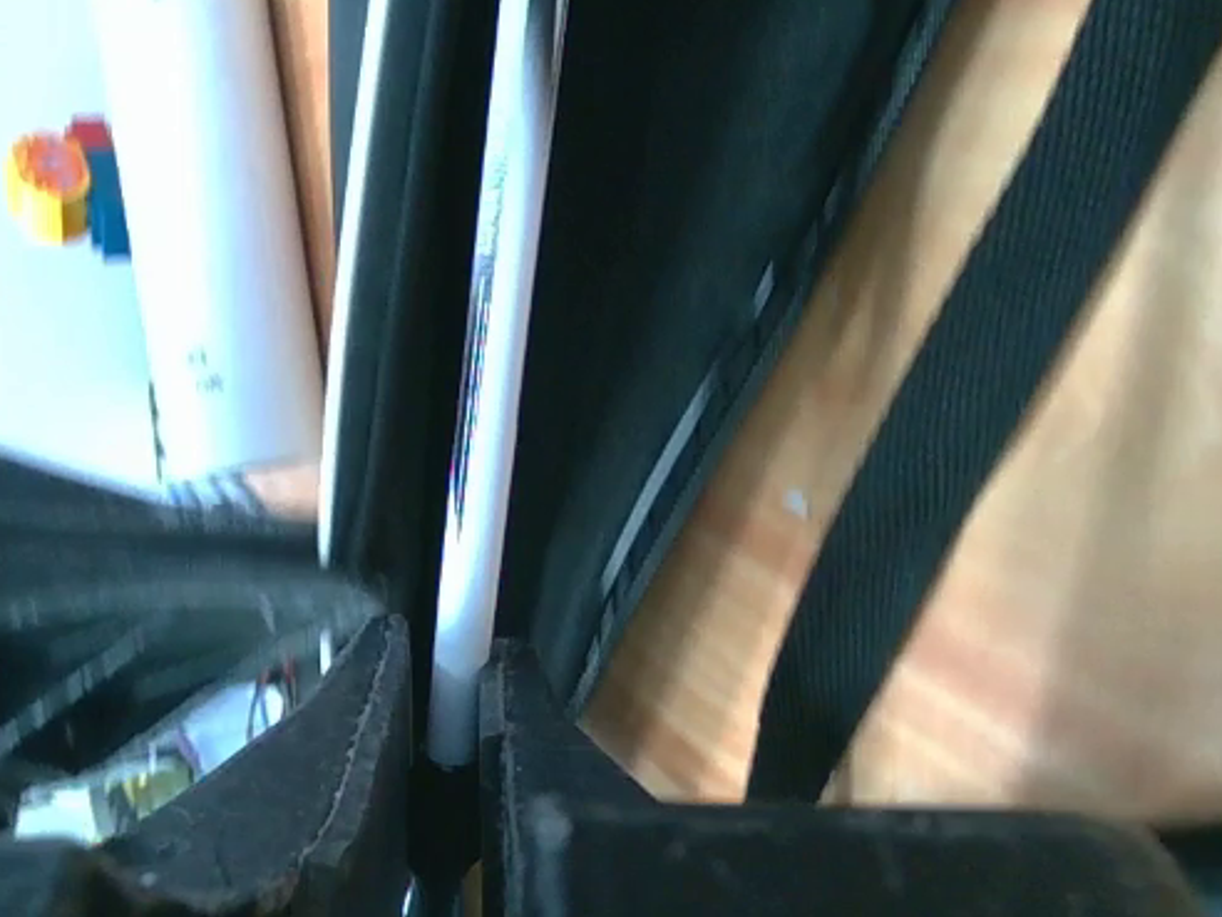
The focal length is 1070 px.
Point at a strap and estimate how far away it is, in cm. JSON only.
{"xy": [1173, 3], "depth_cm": 12.5}
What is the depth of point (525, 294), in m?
0.126
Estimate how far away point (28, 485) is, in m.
0.185
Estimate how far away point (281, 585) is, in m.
0.185
